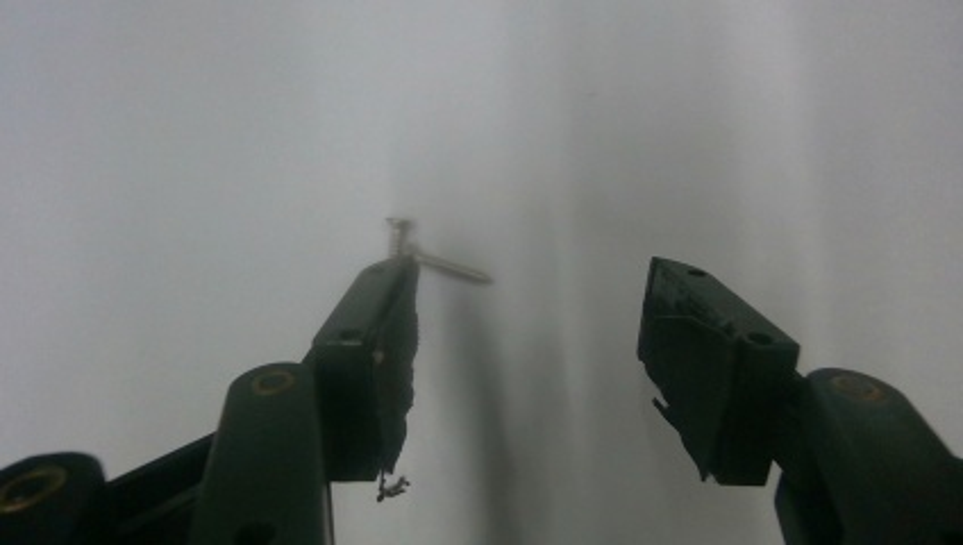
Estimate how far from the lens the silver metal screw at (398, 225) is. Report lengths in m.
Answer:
The camera is 0.134 meters from the silver metal screw at (398, 225).
